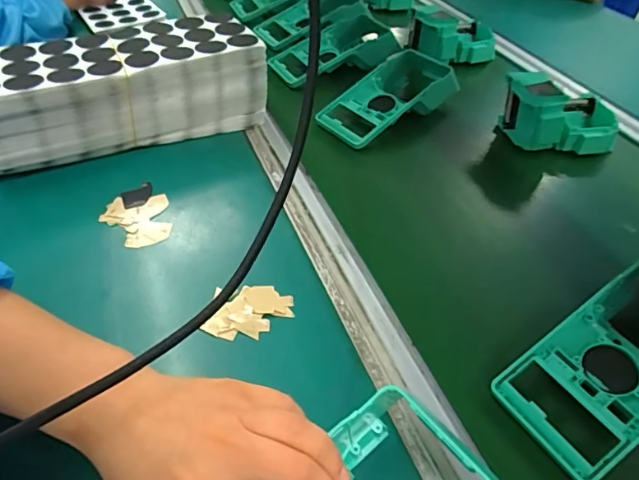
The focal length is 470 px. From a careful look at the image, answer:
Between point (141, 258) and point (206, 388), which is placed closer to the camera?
point (206, 388)

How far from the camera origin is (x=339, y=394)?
0.34 meters

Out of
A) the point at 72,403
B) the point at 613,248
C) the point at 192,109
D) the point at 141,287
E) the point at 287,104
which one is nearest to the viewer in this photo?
the point at 72,403

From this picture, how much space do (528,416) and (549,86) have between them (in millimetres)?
360

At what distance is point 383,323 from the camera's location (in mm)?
382

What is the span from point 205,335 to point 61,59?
341 millimetres

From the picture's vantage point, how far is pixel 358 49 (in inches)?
26.41

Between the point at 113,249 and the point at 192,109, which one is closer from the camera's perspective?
the point at 113,249

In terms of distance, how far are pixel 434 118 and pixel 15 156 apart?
0.48 meters

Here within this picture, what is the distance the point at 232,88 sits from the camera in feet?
1.77

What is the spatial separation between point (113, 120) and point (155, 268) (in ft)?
0.61

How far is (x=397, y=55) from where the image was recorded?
64.5 centimetres

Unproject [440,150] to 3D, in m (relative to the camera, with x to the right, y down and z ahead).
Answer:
(0.141, -0.105, 0.553)

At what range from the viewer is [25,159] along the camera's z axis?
18.62 inches

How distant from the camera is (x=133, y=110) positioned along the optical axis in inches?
19.54

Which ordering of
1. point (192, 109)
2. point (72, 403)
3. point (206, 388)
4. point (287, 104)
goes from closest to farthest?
point (72, 403) < point (206, 388) < point (192, 109) < point (287, 104)

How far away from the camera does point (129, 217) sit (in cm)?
45.2

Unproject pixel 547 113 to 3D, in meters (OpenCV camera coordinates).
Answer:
(0.247, -0.138, 0.517)

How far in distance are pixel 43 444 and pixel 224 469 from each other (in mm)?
150

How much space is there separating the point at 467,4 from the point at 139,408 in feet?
3.12

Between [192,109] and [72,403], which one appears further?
[192,109]

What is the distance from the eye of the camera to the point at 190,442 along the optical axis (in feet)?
0.78

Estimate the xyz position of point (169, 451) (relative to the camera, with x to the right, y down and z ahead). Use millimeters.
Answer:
(-75, 104, 237)
